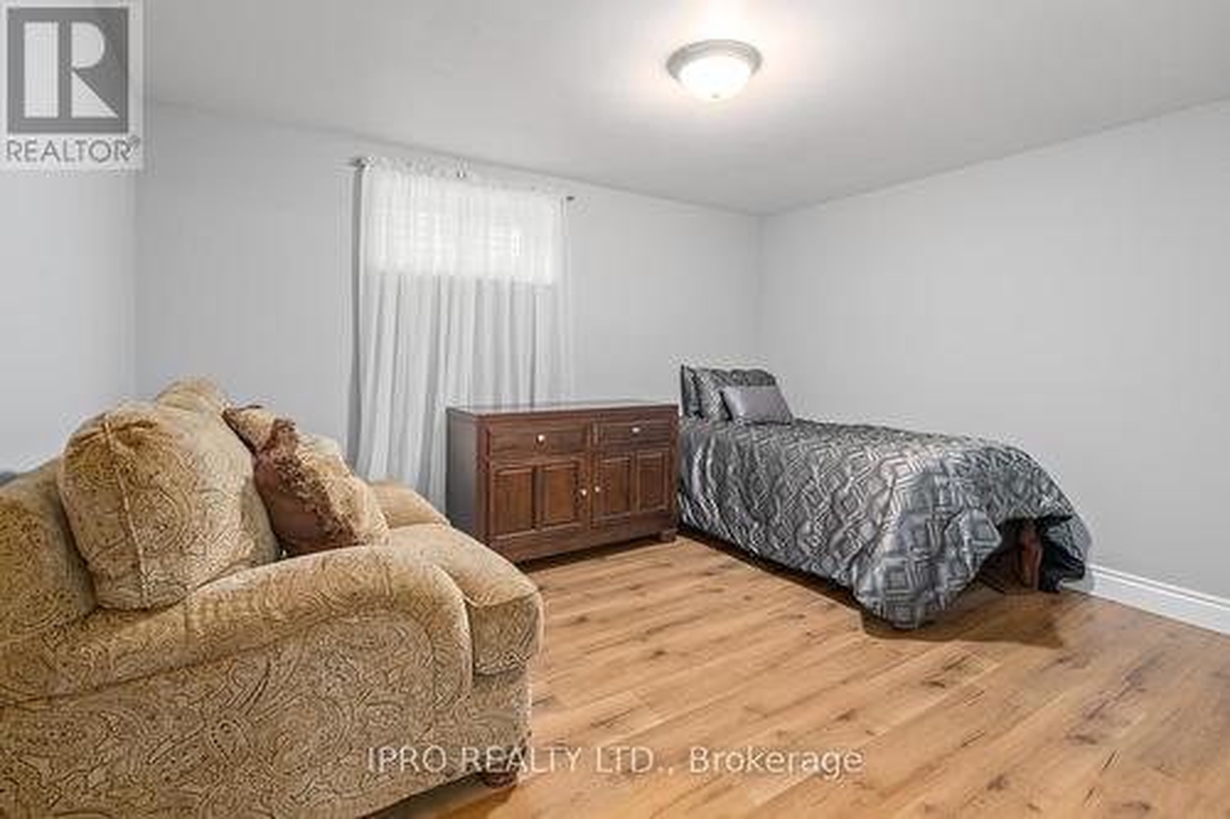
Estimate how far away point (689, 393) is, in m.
4.11
